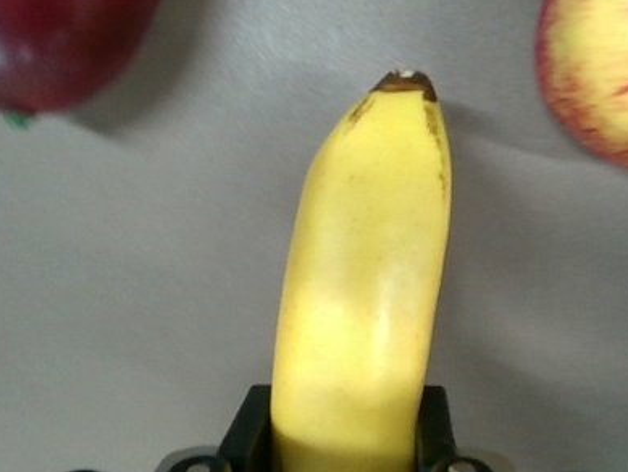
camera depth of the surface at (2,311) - 22.8 cm.
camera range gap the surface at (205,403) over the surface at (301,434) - 7.6 cm.
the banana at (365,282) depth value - 13.5 cm.
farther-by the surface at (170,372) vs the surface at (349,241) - 8.3 cm.
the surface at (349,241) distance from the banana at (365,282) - 0.9 cm.
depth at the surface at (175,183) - 20.7 cm.
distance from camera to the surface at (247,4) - 19.2 cm.
